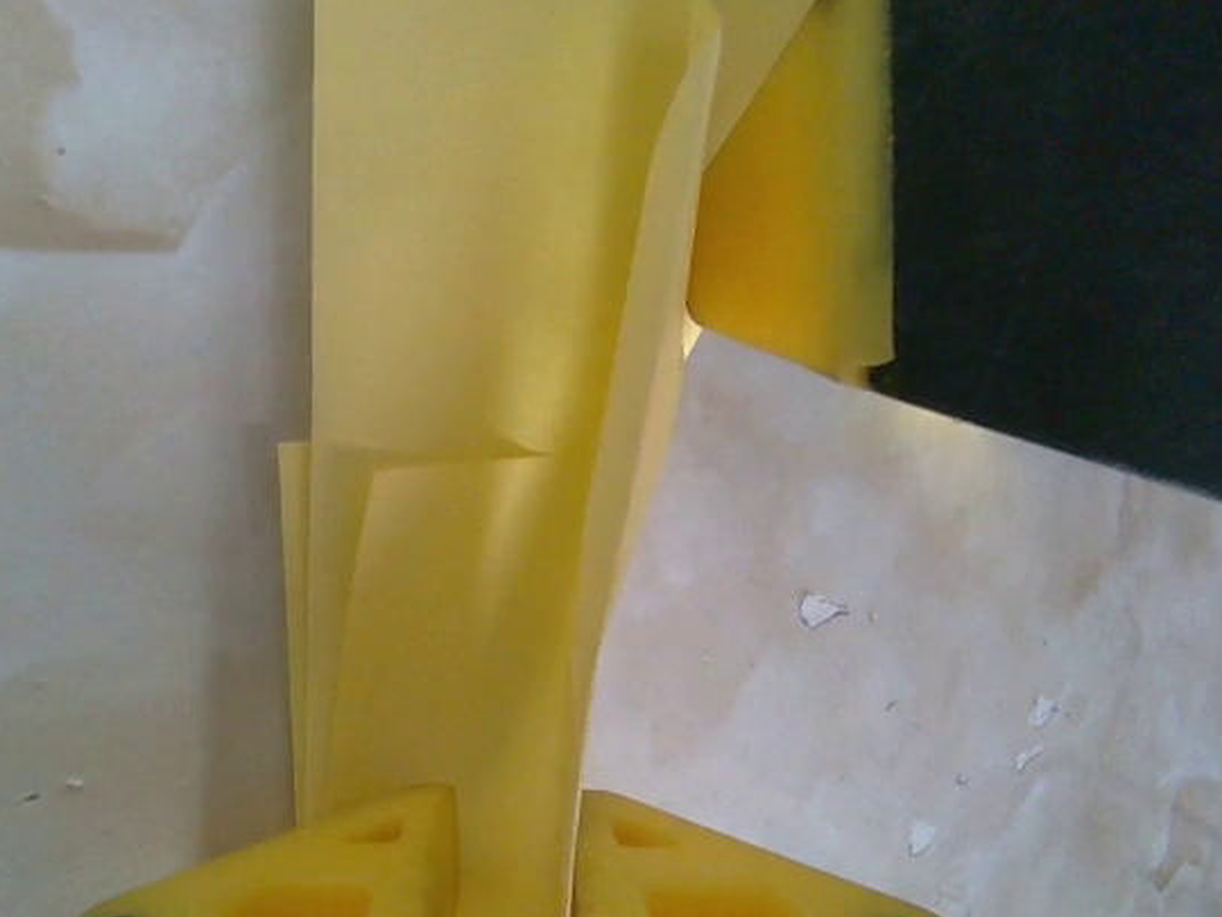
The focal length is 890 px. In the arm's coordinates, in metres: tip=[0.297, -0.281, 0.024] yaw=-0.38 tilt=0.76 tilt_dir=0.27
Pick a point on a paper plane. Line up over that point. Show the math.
Paper plane: pixel (476, 297)
Where the gripper would land: (500, 827)
Error right in the image ≈ -0.003 m
Error up in the image ≈ 0.056 m
Image right, in the arm's axes = (cos(yaw), sin(yaw)) = (cos(-0.38), sin(-0.38)) = (0.929, -0.371)
Image up, in the arm's axes = (-sin(yaw), cos(yaw)) = (0.371, 0.929)
Move = error right × image right + error up × image up = -0.003 × (0.929, -0.371) + 0.056 × (0.371, 0.929) = (0.018, 0.053) m
Target = tip + move = (0.297, -0.281) + (0.018, 0.053) = (0.315, -0.228) m
Distance to move = √(0.018² + 0.053²) = 0.056 m
Lined up before moving (within 0.02 m)? 0.056 ≥ 0.02, so no
